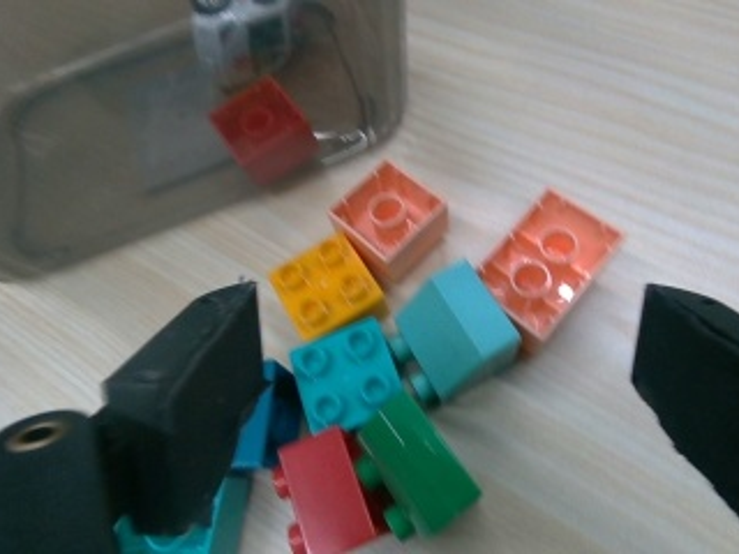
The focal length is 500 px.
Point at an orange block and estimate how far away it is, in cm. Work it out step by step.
Position in the image: (539, 271)
Edges: (505, 241), (579, 296)
Apparent size = sqrt((579 - 505)**2 + (296 - 241)**2) = 92 px
Real size ~ 3.1 cm
Depth = focal length * real size / apparent size = 500 * 3.1 / 92 = 16.8 cm
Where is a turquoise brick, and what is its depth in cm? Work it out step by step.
Position in the image: (345, 368)
Edges: (304, 396), (392, 361)
Apparent size = sqrt((392 - 304)**2 + (396 - 361)**2) = 95 px
Real size ~ 3.0 cm
Depth = focal length * real size / apparent size = 500 * 3.0 / 95 = 15.8 cm
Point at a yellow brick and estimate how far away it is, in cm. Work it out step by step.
Position in the image: (326, 289)
Edges: (290, 312), (367, 270)
Apparent size = sqrt((367 - 290)**2 + (312 - 270)**2) = 88 px
Real size ~ 3.0 cm
Depth = focal length * real size / apparent size = 500 * 3.0 / 88 = 17.0 cm
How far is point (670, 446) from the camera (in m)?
0.16
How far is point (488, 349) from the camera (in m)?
0.15
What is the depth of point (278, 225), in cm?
21.2
